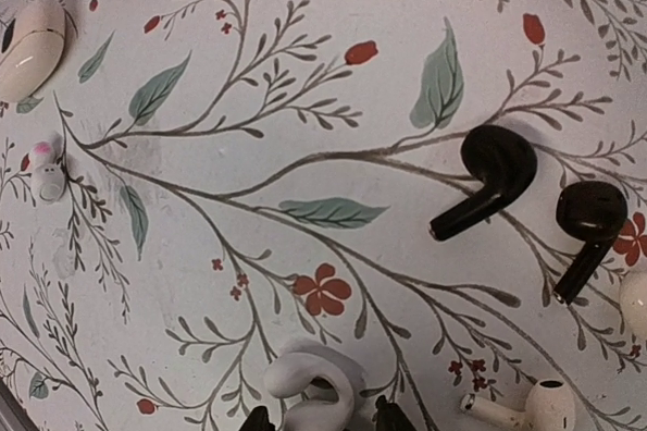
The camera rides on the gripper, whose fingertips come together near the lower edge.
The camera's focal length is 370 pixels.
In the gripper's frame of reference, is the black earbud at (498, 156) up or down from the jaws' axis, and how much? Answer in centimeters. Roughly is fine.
The gripper's vertical error to the black earbud at (498, 156), expressed in its own frame, is 7 centimeters up.
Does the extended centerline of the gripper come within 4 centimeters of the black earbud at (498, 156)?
No.
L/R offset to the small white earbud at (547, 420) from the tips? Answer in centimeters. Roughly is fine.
5 centimeters to the right, roughly.
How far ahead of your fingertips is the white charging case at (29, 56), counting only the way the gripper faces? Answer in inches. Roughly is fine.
Approximately 3 inches.
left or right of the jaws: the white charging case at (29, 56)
My answer: left.
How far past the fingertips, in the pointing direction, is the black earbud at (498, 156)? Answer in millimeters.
About 12 millimeters, forward only.
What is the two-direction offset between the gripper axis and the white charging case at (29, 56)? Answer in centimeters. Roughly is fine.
It's 13 centimeters to the left and 11 centimeters up.
